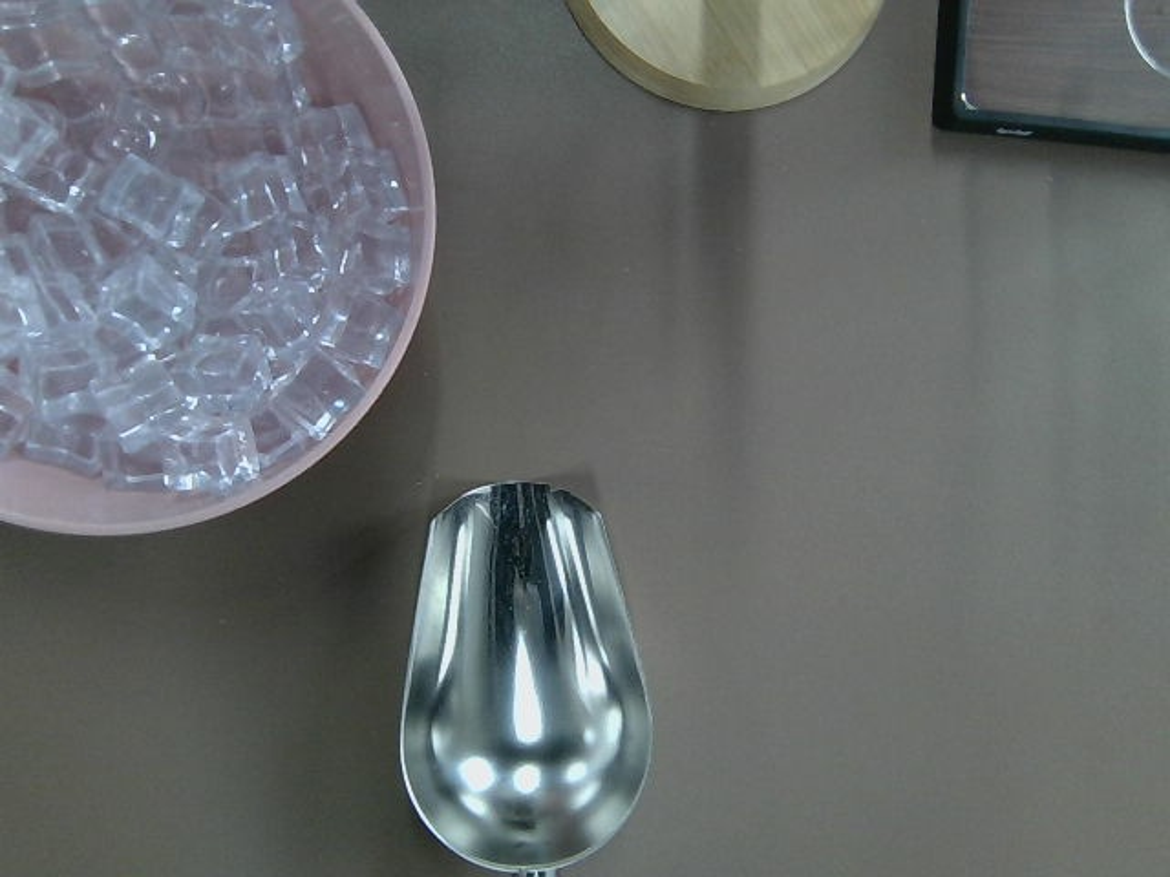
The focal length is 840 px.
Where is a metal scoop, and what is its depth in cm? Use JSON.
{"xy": [525, 711], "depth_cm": 33.6}
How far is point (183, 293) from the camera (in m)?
0.300
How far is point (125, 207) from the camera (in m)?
0.299
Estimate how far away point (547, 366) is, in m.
0.366
